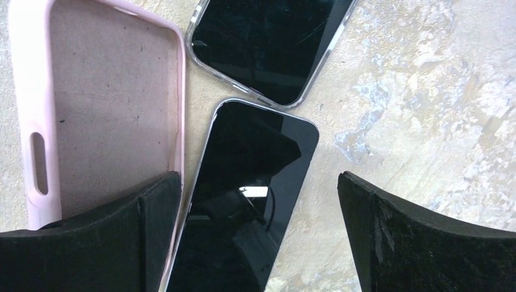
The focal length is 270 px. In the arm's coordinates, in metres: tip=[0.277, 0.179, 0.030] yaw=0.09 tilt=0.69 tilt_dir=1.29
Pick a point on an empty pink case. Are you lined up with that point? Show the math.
Empty pink case: pixel (103, 103)
Spot straight below the gripper: (253, 168)
Offset right in the image ≈ -0.067 m
Offset up in the image ≈ 0.044 m
Image right, in the arm's axes = (cos(yaw), sin(yaw)) = (cos(0.09), sin(0.09)) = (0.996, 0.090)
Image up, in the arm's axes = (-sin(yaw), cos(yaw)) = (-0.090, 0.996)
Move = offset right × image right + offset up × image up = -0.067 × (0.996, 0.090) + 0.044 × (-0.090, 0.996) = (-0.071, 0.038) m
New position = tip + move = (0.277, 0.179) + (-0.071, 0.038) = (0.206, 0.217) m
Distance to move = √((-0.071)² + 0.038²) = 0.081 m
Lined up (within 0.02 m)? 0.081 ≥ 0.02, so no
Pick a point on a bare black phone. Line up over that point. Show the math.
Bare black phone: pixel (243, 201)
Spot straight below the gripper: (253, 168)
Offset right in the image ≈ -0.006 m
Offset up in the image ≈ -0.023 m
Image right, in the arm's axes = (cos(yaw), sin(yaw)) = (cos(0.09), sin(0.09)) = (0.996, 0.090)
Image up, in the arm's axes = (-sin(yaw), cos(yaw)) = (-0.090, 0.996)
Move = offset right × image right + offset up × image up = -0.006 × (0.996, 0.090) + (-0.023) × (-0.090, 0.996) = (-0.004, -0.023) m
New position = tip + move = (0.277, 0.179) + (-0.004, -0.023) = (0.273, 0.156) m
Distance to move = √((-0.004)² + (-0.023)²) = 0.023 m
Already lined up (within 0.02 m)? 0.023 ≥ 0.02, so no
